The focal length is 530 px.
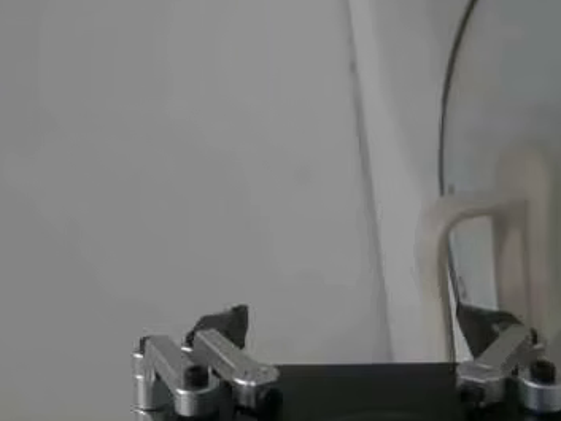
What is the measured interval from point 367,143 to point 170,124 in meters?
0.205

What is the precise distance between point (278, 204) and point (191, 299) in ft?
0.467

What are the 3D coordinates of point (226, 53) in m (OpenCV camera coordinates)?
(-0.054, -0.159, 0.531)

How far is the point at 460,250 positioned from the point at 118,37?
1.269 feet

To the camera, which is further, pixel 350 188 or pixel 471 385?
pixel 350 188

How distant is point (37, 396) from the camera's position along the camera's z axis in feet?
1.967

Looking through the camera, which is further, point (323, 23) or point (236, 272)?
point (236, 272)

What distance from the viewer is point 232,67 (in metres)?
0.534

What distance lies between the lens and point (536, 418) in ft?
0.469

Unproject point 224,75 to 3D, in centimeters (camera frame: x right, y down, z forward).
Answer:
(-5.6, -13.7, 53.6)

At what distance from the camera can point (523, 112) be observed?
0.233 metres

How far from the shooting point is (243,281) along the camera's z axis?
58.5cm

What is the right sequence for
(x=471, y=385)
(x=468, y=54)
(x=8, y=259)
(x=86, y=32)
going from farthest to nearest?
(x=8, y=259), (x=86, y=32), (x=468, y=54), (x=471, y=385)

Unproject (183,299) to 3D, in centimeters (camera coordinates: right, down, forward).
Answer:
(-10.4, 9.7, 58.6)

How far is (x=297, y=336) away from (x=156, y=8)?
0.379 m

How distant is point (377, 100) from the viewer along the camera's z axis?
18.99 inches

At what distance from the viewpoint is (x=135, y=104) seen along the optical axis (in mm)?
537

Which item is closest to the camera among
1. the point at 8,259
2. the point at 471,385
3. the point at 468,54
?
the point at 471,385

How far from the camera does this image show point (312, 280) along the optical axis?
1.934 feet

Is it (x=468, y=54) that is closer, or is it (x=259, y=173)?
(x=468, y=54)

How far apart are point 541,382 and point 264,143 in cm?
43.2

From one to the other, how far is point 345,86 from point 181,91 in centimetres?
16.8

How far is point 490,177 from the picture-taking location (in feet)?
0.906
